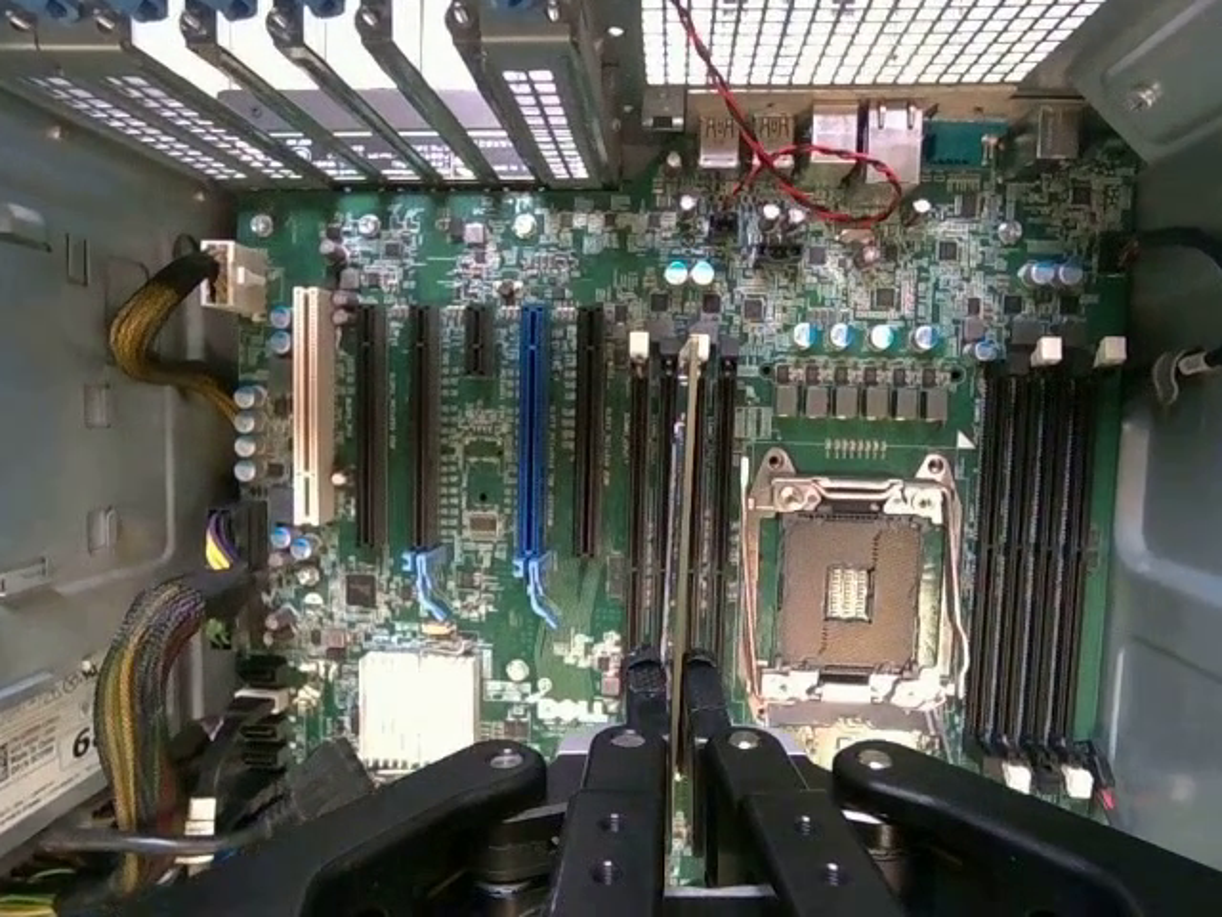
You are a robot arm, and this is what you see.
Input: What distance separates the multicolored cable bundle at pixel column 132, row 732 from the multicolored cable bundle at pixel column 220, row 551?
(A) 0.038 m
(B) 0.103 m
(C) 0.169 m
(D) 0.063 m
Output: (D)
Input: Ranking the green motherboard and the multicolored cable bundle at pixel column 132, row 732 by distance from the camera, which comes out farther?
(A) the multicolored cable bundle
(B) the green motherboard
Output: (B)
